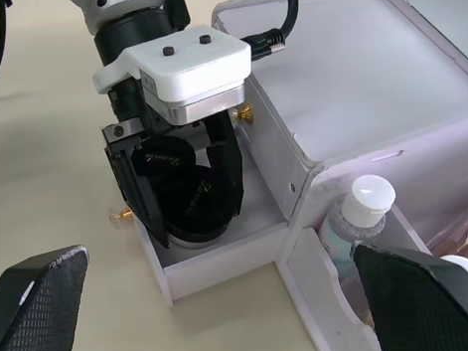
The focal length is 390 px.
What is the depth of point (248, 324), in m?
0.282
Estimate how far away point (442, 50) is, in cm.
25.4
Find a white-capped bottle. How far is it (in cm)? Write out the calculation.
Pixel: (355, 219)
Edge pixels: (331, 206), (375, 237)
Size in the image = sqrt((375 - 331)**2 + (237 - 206)**2) = 54 px
Real size ~ 3.0 cm
Distance from the camera = focal length * real size / size in the image = 390 * 3.0 / 54 = 21.7 cm
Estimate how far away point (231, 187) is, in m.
0.263
